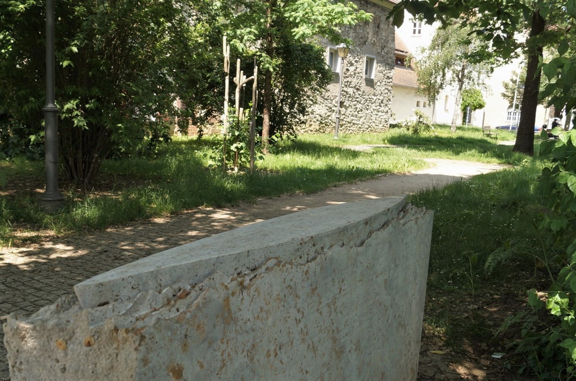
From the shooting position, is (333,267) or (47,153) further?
(47,153)

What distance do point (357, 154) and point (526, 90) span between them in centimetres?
700

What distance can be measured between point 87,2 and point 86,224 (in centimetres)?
344

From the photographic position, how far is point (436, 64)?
35.2 metres

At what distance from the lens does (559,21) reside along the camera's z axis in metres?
16.7

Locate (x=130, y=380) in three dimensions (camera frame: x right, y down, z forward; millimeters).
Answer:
(-423, 513, 1465)

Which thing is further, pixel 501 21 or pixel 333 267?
pixel 501 21

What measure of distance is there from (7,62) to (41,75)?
548 millimetres

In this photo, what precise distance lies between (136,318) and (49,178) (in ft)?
20.2

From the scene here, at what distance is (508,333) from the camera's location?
4219 millimetres

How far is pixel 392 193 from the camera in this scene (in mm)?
10242

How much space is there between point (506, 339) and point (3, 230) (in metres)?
5.26

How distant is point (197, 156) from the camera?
1255cm

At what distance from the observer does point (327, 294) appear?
2.21 meters

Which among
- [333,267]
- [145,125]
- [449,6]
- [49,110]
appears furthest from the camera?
[145,125]

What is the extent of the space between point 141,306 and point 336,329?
0.96 metres

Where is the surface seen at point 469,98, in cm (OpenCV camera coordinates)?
(1507, -770, 4522)

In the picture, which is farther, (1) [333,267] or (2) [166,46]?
(2) [166,46]

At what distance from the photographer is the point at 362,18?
1429cm

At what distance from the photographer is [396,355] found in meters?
2.89

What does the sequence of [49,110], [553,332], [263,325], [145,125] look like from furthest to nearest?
[145,125] → [49,110] → [553,332] → [263,325]

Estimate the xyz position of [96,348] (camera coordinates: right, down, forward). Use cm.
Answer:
(-52, 43, 148)

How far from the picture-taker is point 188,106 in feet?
33.1
